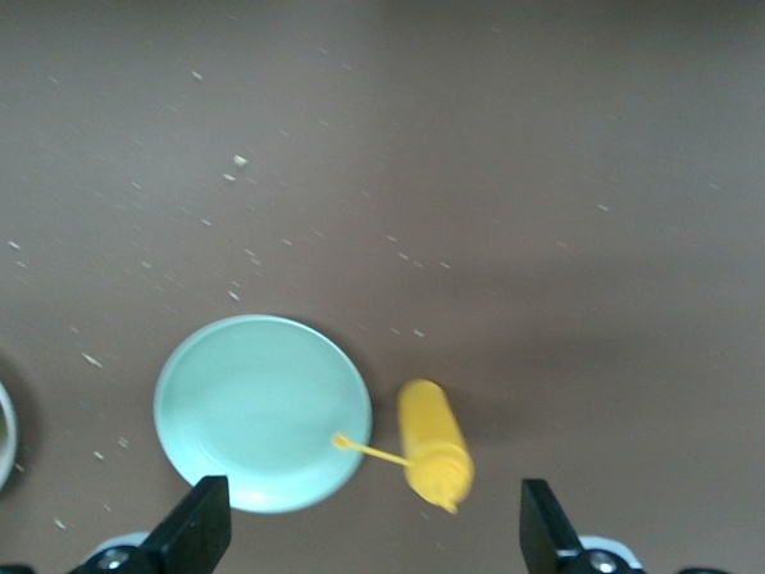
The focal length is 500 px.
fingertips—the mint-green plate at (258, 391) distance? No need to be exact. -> 35 cm.
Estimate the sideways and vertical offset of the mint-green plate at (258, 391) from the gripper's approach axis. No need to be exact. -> Left by 14 cm and down by 6 cm.
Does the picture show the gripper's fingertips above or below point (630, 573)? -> Above.
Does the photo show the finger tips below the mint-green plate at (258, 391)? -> Yes.
